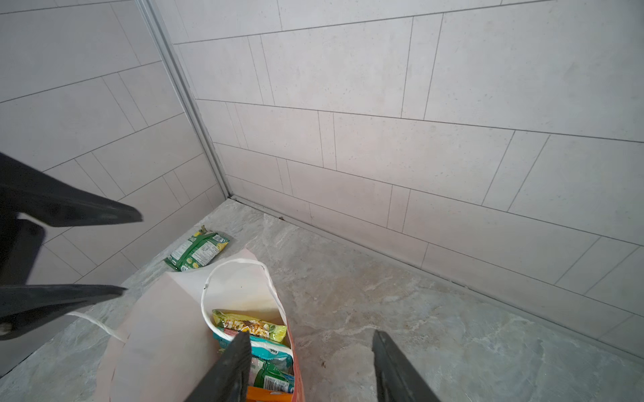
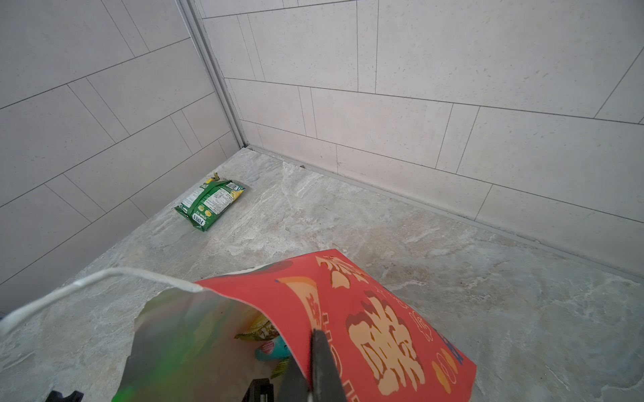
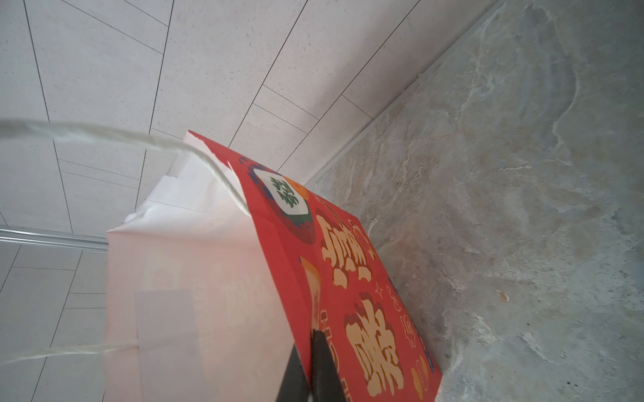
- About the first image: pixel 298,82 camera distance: 47.1 centimetres
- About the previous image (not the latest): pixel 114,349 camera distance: 40.2 centimetres
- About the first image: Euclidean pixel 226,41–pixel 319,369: 68.3 centimetres
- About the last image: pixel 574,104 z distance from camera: 21.9 centimetres
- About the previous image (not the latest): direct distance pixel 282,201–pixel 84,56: 51.7 centimetres
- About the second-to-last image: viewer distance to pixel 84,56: 49.1 centimetres
